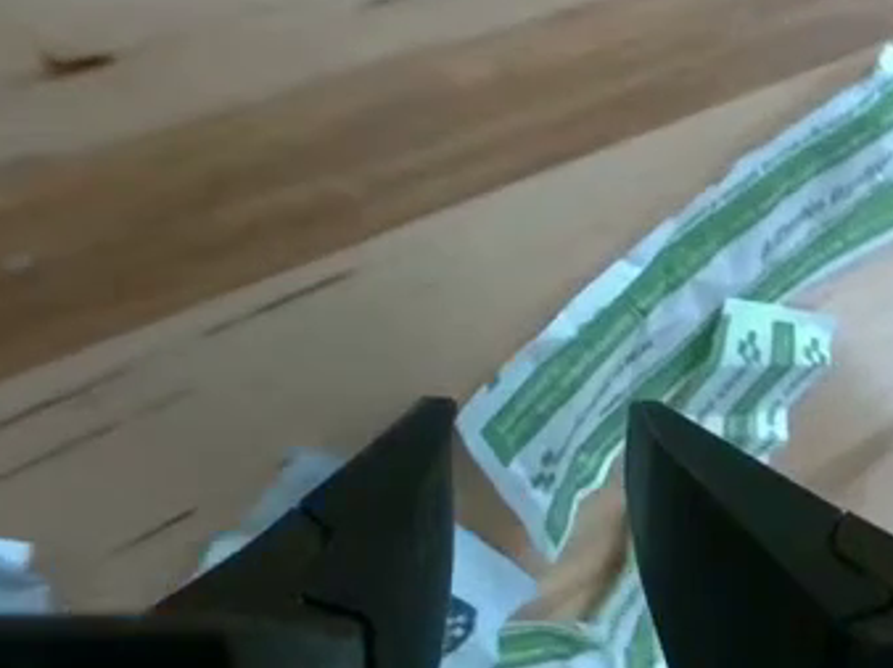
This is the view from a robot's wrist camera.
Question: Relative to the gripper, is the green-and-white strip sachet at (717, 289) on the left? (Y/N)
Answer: N

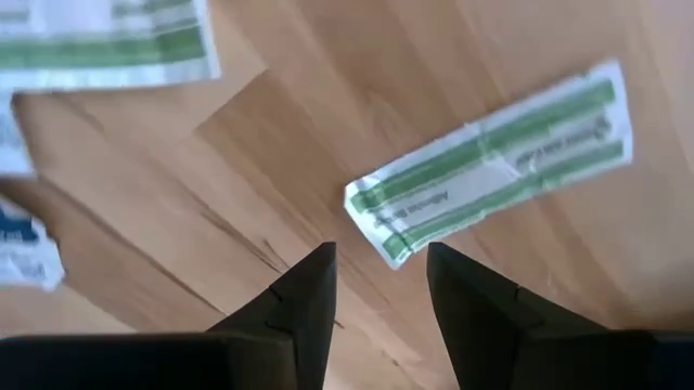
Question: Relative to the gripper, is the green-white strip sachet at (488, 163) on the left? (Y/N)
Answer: N

